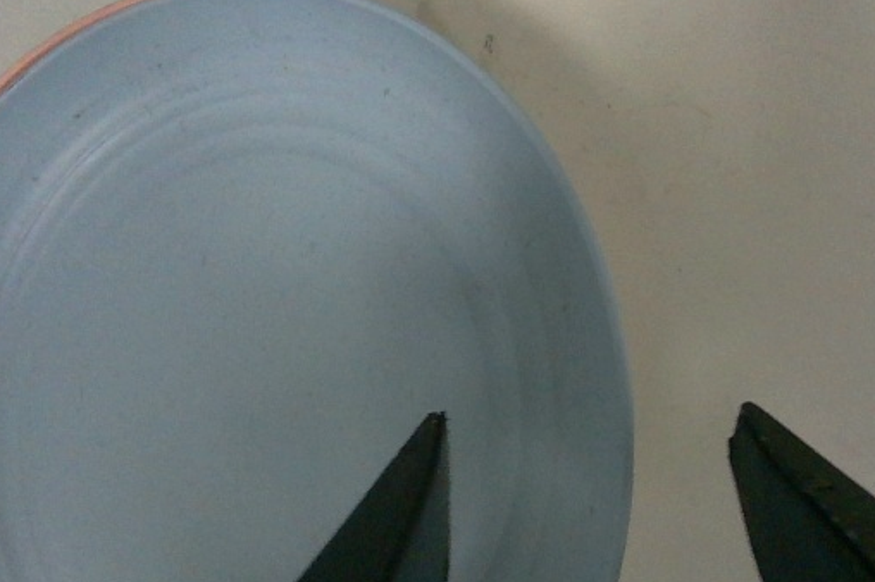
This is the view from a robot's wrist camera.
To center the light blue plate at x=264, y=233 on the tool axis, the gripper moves 7.7 centimetres left and 2.1 centimetres down.
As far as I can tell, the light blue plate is 19.8 centimetres from the camera.
